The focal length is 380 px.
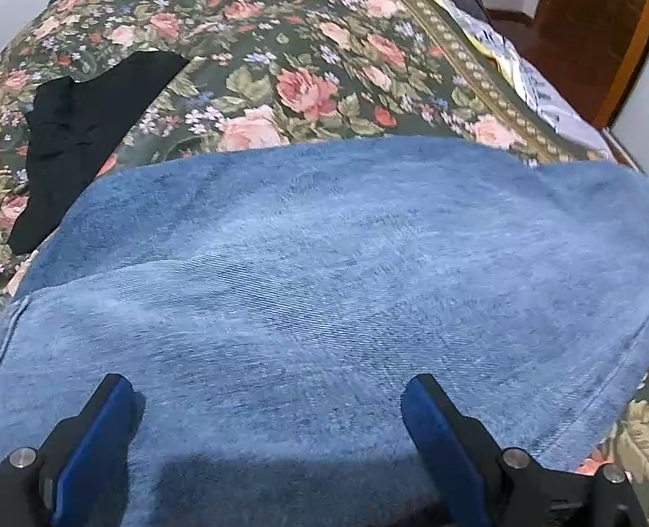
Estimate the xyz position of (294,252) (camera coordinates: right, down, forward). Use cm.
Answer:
(-1.2, -0.5, 16.1)

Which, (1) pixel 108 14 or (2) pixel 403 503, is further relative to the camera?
(1) pixel 108 14

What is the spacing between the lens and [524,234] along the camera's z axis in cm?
19.5

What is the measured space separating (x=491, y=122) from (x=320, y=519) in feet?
1.36

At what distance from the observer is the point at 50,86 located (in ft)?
1.24

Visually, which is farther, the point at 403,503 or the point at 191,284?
the point at 191,284

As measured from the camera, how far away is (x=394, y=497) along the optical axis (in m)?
0.10

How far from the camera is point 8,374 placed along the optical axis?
0.341 feet

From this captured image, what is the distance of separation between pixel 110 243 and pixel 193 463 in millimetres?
126

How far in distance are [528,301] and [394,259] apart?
0.216 ft

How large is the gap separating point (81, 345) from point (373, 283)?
0.12 meters

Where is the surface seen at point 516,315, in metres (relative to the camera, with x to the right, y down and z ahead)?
(0.084, 0.021, 0.150)

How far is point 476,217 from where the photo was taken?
19.8cm

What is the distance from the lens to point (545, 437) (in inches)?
4.37

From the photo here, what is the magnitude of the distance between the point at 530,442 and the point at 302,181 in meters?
0.16

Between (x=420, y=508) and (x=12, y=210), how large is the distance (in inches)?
18.55

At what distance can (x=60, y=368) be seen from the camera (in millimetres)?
108

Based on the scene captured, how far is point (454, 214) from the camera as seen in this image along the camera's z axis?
19.6 cm

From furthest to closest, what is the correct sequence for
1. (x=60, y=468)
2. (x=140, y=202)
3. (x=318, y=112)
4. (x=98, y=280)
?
1. (x=318, y=112)
2. (x=140, y=202)
3. (x=98, y=280)
4. (x=60, y=468)

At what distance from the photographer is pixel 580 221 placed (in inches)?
9.02

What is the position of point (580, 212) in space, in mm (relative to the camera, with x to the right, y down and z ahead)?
(194, -39, 240)

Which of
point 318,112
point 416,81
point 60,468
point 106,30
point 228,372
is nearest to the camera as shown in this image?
point 60,468

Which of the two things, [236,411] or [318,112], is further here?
[318,112]
